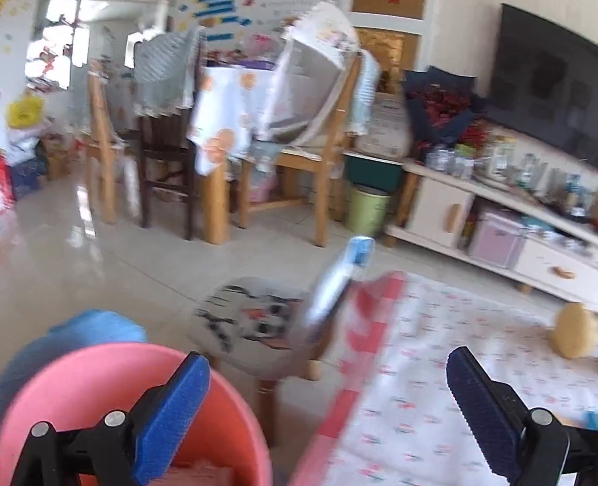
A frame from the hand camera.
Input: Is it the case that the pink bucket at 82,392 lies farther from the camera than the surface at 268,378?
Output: no
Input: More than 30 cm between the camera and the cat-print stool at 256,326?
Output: yes
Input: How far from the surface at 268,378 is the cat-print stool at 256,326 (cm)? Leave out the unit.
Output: 11.7
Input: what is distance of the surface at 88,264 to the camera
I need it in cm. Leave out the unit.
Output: 118.1
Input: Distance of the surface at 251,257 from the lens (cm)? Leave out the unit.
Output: 132.5
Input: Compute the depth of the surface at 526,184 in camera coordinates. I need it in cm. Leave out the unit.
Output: 125.4
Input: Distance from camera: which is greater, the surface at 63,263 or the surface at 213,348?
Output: surface at 63,263
